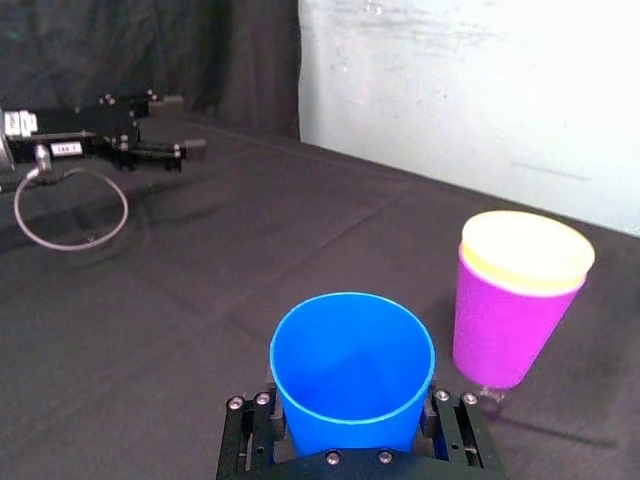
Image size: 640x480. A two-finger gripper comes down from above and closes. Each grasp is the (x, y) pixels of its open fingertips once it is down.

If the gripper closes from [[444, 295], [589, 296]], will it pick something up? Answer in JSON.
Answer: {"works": true}

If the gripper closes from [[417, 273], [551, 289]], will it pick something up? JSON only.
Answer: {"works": false, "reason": "finger_hits_object"}

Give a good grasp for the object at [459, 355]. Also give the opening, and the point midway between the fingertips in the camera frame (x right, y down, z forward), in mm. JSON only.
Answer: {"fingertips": [[437, 263], [597, 310]], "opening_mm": 86, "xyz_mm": [106, 22, 222]}

